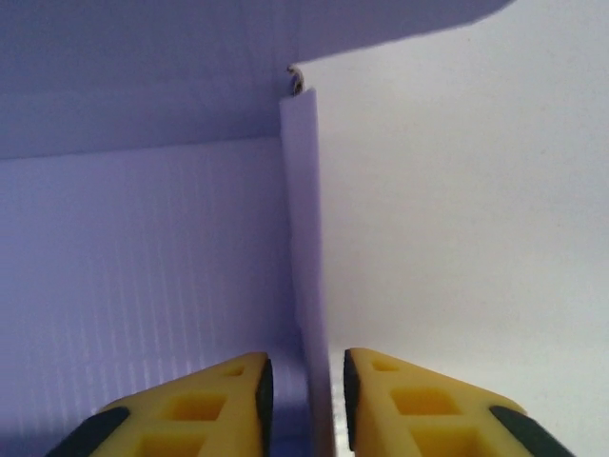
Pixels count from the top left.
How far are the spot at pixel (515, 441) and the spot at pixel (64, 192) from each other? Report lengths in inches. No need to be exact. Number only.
5

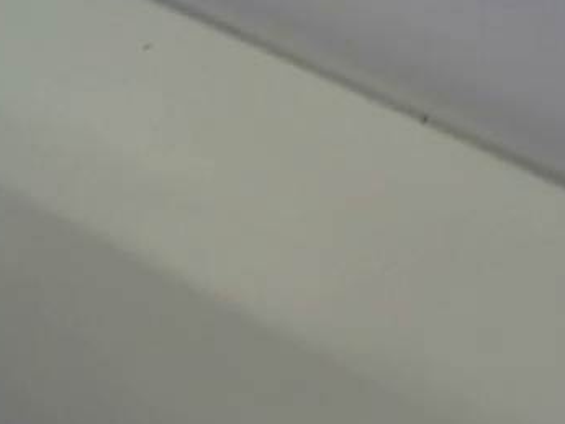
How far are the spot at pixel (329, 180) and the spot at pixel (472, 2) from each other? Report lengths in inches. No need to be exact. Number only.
5

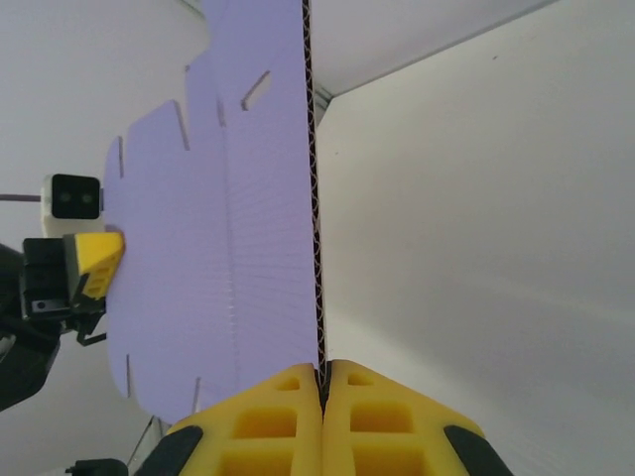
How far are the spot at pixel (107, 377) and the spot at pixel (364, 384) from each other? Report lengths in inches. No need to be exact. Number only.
32

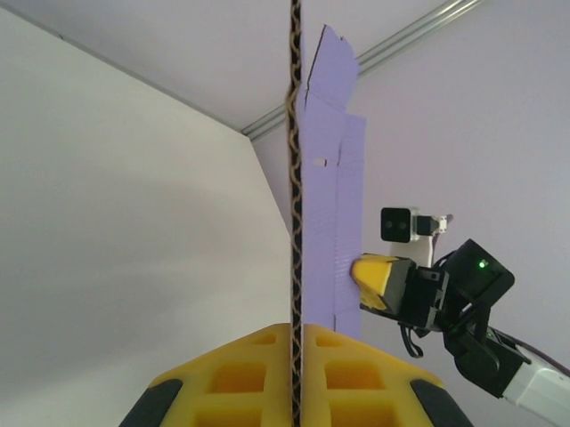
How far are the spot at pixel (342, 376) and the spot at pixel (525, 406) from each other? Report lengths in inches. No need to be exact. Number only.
16

